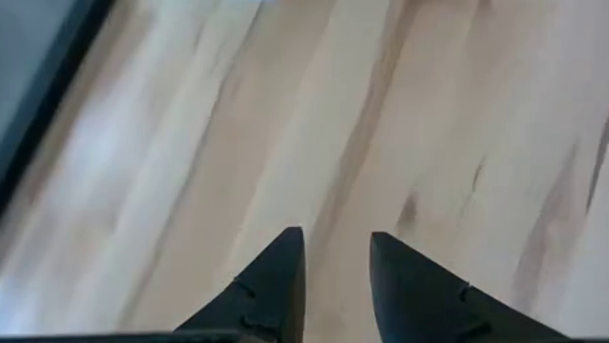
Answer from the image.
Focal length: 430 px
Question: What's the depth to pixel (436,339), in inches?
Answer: 2.6 in

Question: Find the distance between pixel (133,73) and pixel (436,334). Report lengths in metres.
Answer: 0.311 m

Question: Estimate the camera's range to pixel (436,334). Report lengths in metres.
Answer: 0.066 m

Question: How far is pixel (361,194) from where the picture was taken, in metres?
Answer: 0.249 m

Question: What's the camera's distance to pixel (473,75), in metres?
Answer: 0.251 m

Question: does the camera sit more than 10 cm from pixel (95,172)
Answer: Yes

